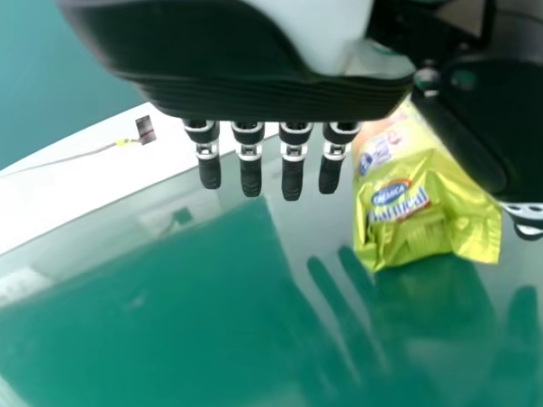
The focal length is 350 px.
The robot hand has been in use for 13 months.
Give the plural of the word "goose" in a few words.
The plural is "geese"
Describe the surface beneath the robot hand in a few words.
A glossy, reflective surface
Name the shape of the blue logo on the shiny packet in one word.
Oval
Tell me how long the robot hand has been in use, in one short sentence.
The robot hand has been in use for 13 months.
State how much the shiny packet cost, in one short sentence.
I can't tell its price from the photo.
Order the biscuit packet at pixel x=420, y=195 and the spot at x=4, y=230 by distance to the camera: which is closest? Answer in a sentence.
That's the biscuit packet at pixel x=420, y=195.
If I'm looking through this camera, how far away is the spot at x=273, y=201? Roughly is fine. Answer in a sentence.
Its depth is about 25 cm.
